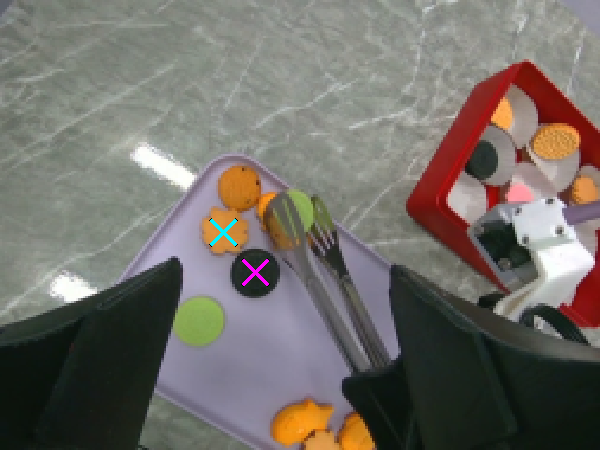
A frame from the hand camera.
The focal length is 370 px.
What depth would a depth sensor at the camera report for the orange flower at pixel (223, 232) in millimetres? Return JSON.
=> {"estimate_mm": 336}
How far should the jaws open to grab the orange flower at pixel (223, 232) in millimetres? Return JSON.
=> {"estimate_mm": 41}
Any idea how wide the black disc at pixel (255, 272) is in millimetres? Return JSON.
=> {"estimate_mm": 46}
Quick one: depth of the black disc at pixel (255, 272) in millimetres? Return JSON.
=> {"estimate_mm": 342}
